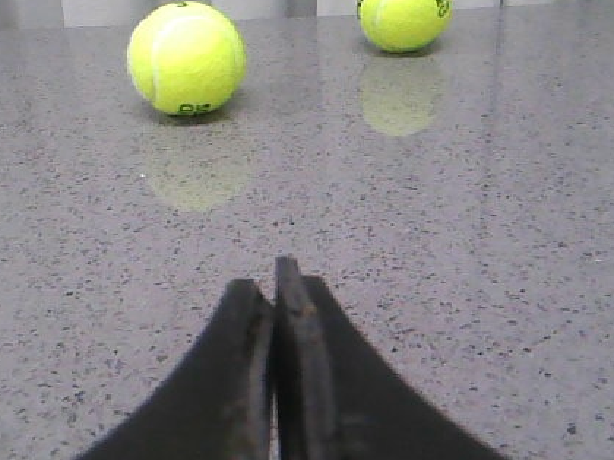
depth from camera for the spot at pixel [275, 154]
Answer in m. Return JSON.
Answer: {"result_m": 0.373}
Find the distance between the spot at pixel [180, 38] and the camera. Answer in m. Return JSON.
Answer: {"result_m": 0.386}
At what distance from the camera does the spot at pixel [554, 298] appear? Answer in m. Return JSON.
Answer: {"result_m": 0.256}
Checking: how far is the spot at pixel [63, 133] from my camera right now? Answer in m. Return JSON.
Answer: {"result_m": 0.412}
Let me know the depth of the spot at pixel [540, 154]. Answer in m. Return JSON.
Answer: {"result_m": 0.357}
